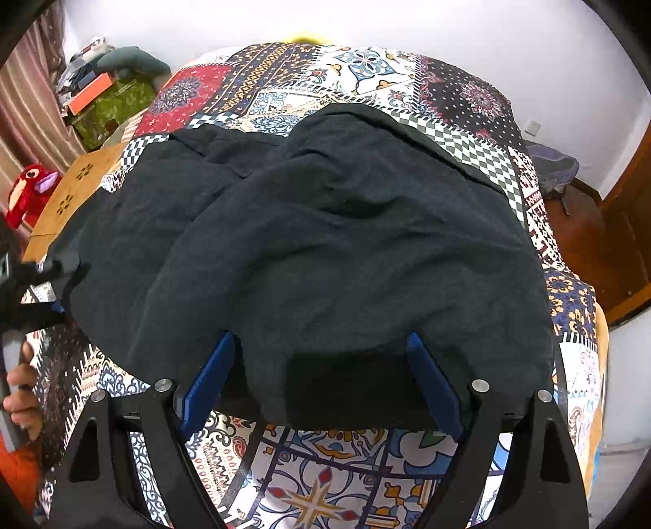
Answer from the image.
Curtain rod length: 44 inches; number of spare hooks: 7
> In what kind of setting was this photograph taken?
Indoors, in a room with pale walls
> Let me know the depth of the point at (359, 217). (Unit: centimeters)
11.7 centimeters.
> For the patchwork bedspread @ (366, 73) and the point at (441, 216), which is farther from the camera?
The patchwork bedspread @ (366, 73).
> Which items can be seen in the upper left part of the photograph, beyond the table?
A curtain, a red plush toy and a pile of assorted items
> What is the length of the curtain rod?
The length of the curtain rod is 44 inches.
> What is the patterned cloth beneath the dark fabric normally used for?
It is normally used to cover and decorate a table.
